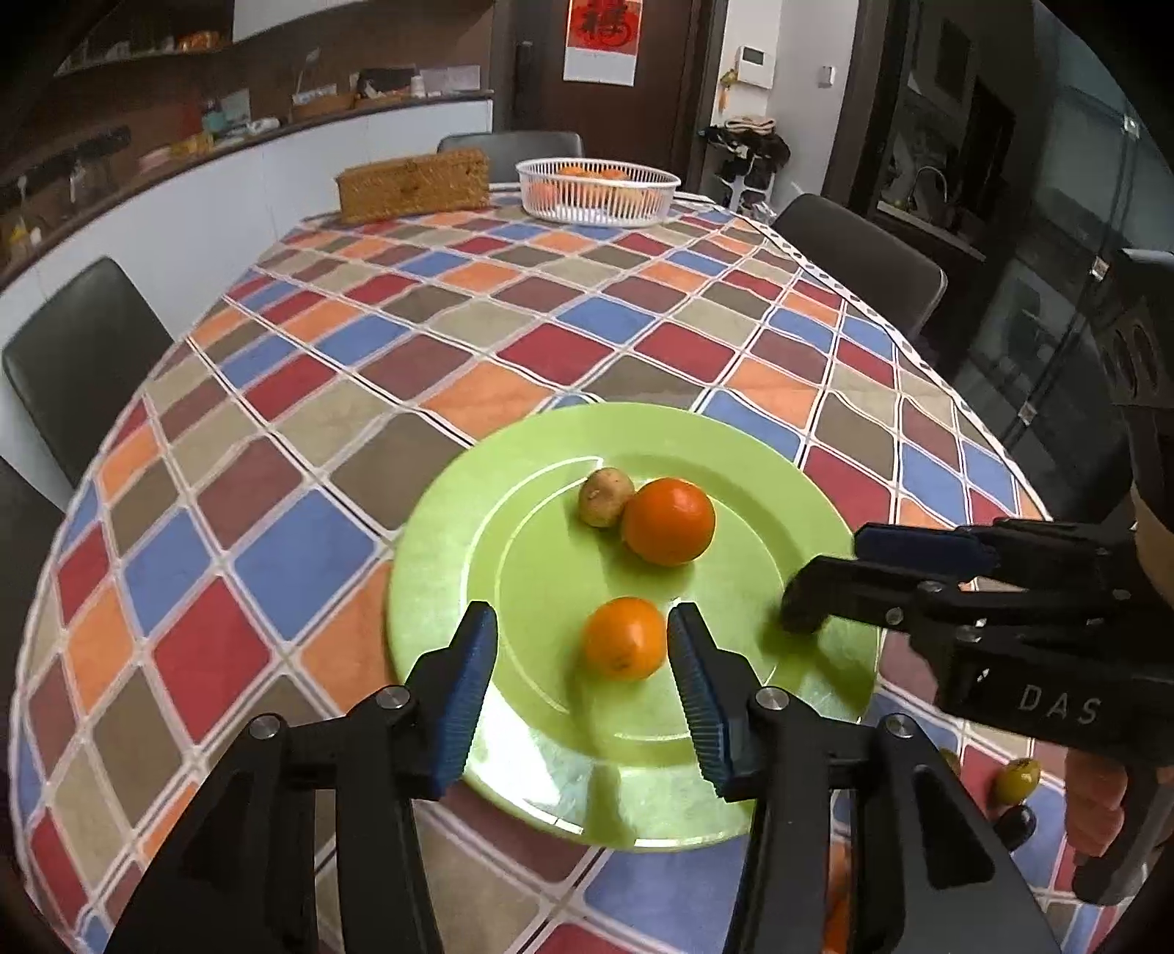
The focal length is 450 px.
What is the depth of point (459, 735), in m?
0.081
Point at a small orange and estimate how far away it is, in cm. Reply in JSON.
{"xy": [624, 637], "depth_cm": 14.8}
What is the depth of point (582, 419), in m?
0.245
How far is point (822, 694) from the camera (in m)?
0.155
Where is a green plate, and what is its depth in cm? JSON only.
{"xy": [456, 572], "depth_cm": 18.4}
